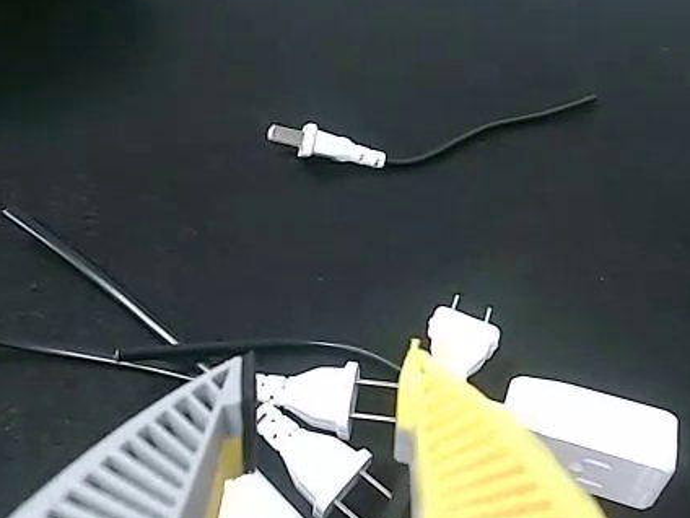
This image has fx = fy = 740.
How much distance separates the camera from the white outlet socket block at (593, 442) in centimetres?
Answer: 22.6
Need the farther of the spot at pixel (389, 297) and the spot at pixel (502, 98) from the camera.
Answer: spot at pixel (502, 98)
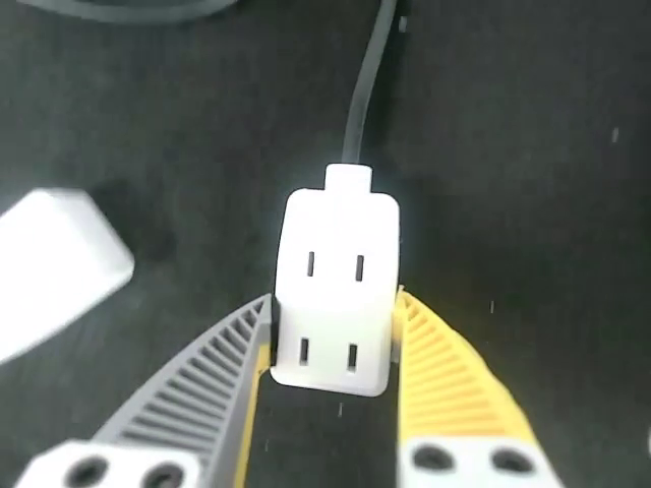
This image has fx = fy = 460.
How much distance separates the camera from the white outlet socket at (338, 266) in centimetres?
Answer: 11.3
Need the farther of the spot at pixel (302, 399) and the spot at pixel (203, 416) from the camera.
Answer: spot at pixel (302, 399)
